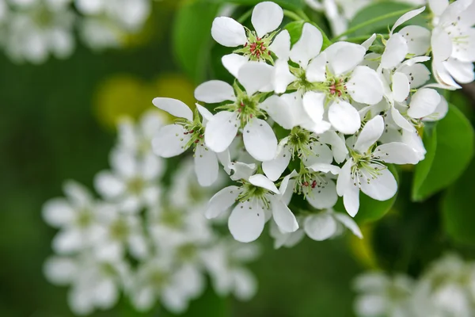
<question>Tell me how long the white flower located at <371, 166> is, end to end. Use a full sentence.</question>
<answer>At full length, the white flower located at <371, 166> measures close to 3.0 cm.</answer>
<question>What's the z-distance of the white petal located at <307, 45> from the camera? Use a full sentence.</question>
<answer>The white petal located at <307, 45> lies at roughly 26.8 cm from the camera.</answer>
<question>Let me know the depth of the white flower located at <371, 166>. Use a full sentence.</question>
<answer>Along the camera's viewing axis, the white flower located at <371, 166> is 28.1 cm out.</answer>
